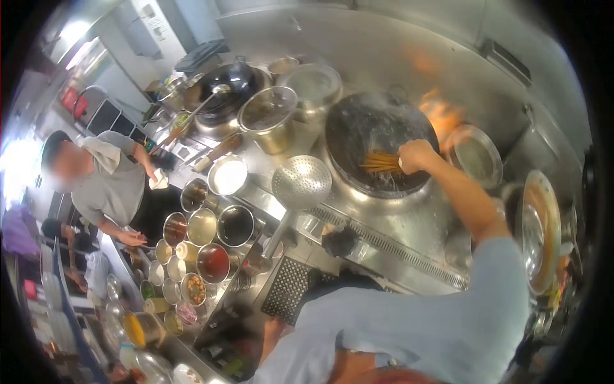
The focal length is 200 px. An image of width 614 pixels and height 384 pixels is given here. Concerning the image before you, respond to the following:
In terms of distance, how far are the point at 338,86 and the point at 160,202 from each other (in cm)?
113.4

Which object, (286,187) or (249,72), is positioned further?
(249,72)

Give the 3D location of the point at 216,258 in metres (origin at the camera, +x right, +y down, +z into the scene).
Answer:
(-0.314, 0.249, 0.686)

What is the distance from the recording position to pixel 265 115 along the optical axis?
27.98 inches

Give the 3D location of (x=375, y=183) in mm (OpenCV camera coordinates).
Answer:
(256, -36, 613)

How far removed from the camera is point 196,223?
2.388 ft

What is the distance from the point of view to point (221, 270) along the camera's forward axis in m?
0.690

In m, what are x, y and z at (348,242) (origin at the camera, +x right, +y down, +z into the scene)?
(0.173, 0.162, 0.636)

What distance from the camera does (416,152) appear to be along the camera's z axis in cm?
37.6

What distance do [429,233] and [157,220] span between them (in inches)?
54.18

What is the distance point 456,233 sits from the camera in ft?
2.026

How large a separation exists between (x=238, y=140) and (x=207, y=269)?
0.632 m

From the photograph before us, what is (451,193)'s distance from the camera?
29.3 cm

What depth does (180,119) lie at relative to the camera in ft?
3.390

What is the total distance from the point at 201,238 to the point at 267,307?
33.52 inches

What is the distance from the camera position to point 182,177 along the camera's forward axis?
1.867 metres

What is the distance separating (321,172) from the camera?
789 millimetres

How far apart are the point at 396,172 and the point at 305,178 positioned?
1.222ft

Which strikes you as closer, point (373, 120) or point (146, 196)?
point (373, 120)

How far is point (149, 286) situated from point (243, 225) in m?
0.585

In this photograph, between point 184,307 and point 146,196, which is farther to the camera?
point 146,196
